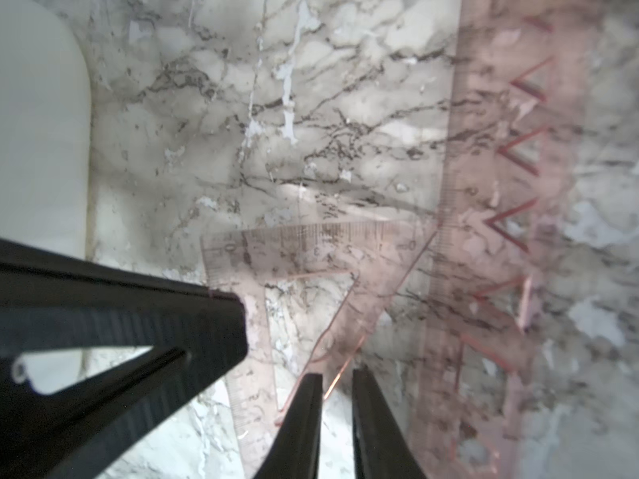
**Question:** Please tell me the depth of the spot at pixel 256,394 as seen from the camera.
A: 8.2 inches
B: 4.8 inches
C: 13.9 inches
**Answer:** B

**Question:** Please report the distance between the lens and the spot at pixel 454,357.
A: 1.3 inches
B: 3.3 inches
C: 2.1 inches
**Answer:** B

**Question:** Camera-wise, the spot at pixel 546,442 or the spot at pixel 244,157, which is closer?
A: the spot at pixel 546,442
B: the spot at pixel 244,157
**Answer:** A

**Question:** Seen from the camera, which is farther off, the spot at pixel 469,299 or the spot at pixel 54,155?
A: the spot at pixel 469,299
B: the spot at pixel 54,155
**Answer:** B

**Question:** Determine whether the spot at pixel 446,238 is positioned at a distance of less than 2 inches from the camera.
A: Yes
B: No
**Answer:** B

**Question:** I'd like to know the distance between the spot at pixel 454,357 and the spot at pixel 54,155.
A: 33.1 inches
B: 3.7 inches
C: 16.0 inches
D: 7.7 inches
**Answer:** D

**Question:** Using depth, how far is the spot at pixel 446,238 from the spot at pixel 469,299? Report lengths in inches.
**Answer:** 0.7 inches

